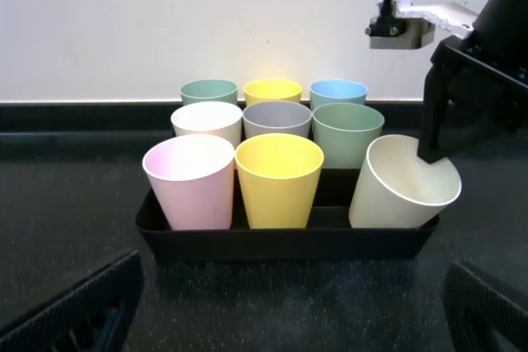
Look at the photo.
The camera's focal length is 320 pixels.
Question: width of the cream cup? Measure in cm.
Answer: 7.8 cm

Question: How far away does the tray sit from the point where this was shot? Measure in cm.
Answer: 26.6 cm

